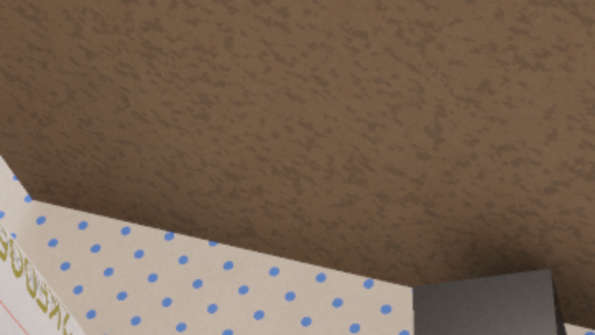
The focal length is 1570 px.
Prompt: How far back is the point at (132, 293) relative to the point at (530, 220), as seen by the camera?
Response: 0.109 meters farther.

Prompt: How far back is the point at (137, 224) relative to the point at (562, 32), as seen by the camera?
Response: 0.218 meters farther.

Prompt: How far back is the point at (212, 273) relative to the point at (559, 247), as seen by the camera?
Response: 0.098 meters farther.

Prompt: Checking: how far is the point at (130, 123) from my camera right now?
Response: 0.562 meters.

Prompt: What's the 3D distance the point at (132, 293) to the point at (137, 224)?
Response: That's roughly 0.032 meters.

